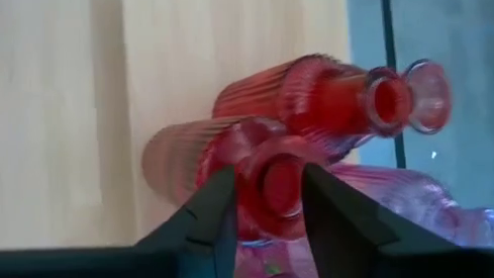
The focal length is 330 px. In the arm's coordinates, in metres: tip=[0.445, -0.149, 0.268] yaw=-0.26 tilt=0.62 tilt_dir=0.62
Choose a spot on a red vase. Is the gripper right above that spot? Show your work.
Red vase: at (192, 149)
Where the gripper would land: (257, 183)
Offset right in the image ≈ -0.012 m
Offset up in the image ≈ 0.013 m
Image right, in the arm's axes = (cos(yaw), sin(yaw)) = (cos(-0.26), sin(-0.26)) = (0.966, -0.257)
Image up, in the arm's axes = (-sin(yaw), cos(yaw)) = (0.257, 0.966)
Move = offset right × image right + offset up × image up = -0.012 × (0.966, -0.257) + 0.013 × (0.257, 0.966) = (-0.008, 0.016) m
Target = tip + move = (0.445, -0.149) + (-0.008, 0.016) = (0.437, -0.133) m
Distance to move = √((-0.008)² + 0.016²) = 0.018 m
Lined up (within 0.02 m)? 0.018 < 0.02, so yes
